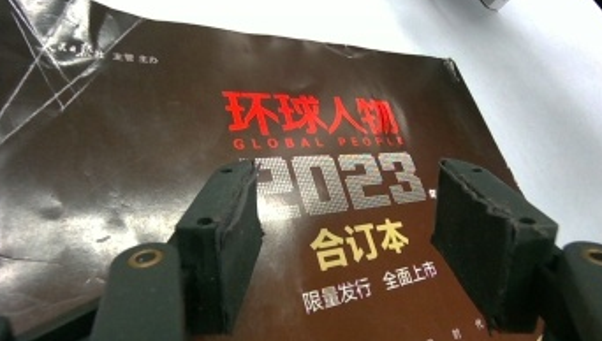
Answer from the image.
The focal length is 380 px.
the surface at (192, 23) observed depth (centimeters)	14.6
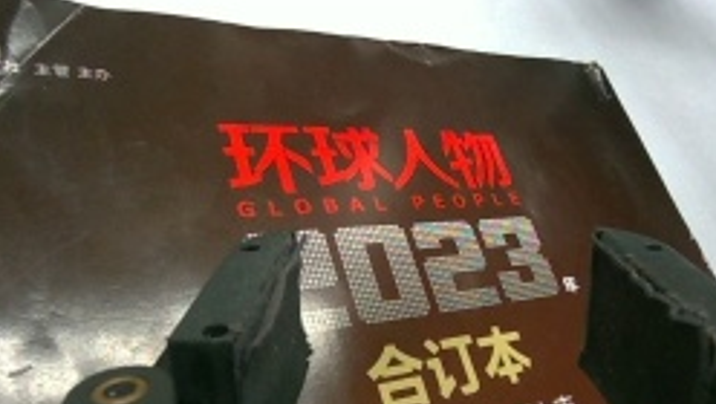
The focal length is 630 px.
the surface at (549, 350) observed depth (centimeters)	14.6
